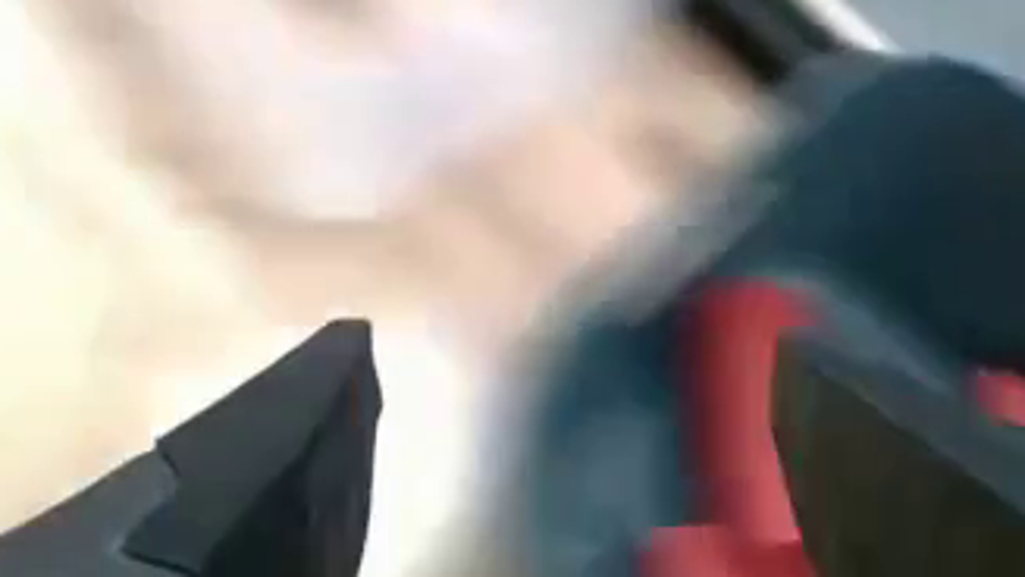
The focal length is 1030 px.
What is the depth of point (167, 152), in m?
0.258
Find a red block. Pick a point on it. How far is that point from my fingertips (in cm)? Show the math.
Where the fingertips would meet: at (598, 375), depth ≈ 10.9 cm
Red block: at (750, 312), depth ≈ 23.0 cm
Ahead = object depth − fingertip depth = 23.0 − 10.9 = 12.1 cm
Right of the fingertips ≈ 4.6 cm
Down from the fingertips ≈ 0.7 cm
Distance = √(ahead² + right² + down²) = √(12.1² + 4.6² + 0.7²) = 13.0 cm
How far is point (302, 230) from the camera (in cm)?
25.4
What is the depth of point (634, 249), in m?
0.265
